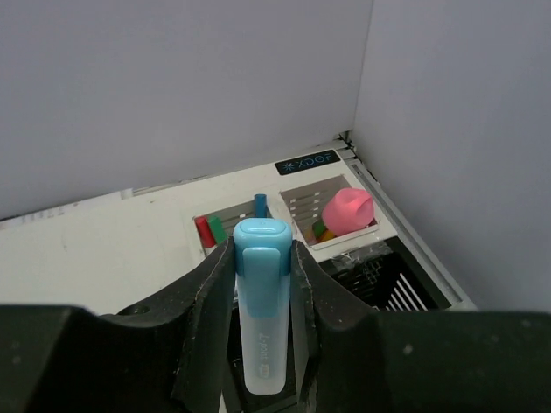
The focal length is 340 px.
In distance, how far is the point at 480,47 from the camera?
13.76 inches

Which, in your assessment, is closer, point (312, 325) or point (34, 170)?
point (312, 325)

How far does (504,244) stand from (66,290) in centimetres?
53.4

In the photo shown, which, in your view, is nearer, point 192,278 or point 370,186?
point 192,278

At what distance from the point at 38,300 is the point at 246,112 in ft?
1.280

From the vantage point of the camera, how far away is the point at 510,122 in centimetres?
34.0

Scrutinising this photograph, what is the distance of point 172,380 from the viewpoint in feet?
0.196

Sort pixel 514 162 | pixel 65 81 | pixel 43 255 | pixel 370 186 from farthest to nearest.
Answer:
pixel 370 186 > pixel 43 255 > pixel 65 81 > pixel 514 162

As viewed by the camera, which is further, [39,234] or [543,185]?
[39,234]

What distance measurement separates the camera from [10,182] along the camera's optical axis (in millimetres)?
503

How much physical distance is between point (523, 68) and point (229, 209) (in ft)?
1.006

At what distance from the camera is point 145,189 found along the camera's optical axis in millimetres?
573

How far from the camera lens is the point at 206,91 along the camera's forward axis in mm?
506

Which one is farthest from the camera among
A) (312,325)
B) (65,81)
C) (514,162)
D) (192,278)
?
(65,81)

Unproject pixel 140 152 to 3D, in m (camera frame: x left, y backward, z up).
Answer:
(0.213, -0.541, 0.085)

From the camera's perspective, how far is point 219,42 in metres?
0.463

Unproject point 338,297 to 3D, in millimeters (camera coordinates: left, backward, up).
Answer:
(-16, -86, -23)

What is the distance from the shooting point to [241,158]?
2.019 ft

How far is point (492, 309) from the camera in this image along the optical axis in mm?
418

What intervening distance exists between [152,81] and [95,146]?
0.134 m

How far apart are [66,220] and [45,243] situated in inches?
1.76

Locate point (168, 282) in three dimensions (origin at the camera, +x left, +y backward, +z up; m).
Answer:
(0.137, -0.437, -0.097)

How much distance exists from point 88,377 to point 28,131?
0.541m
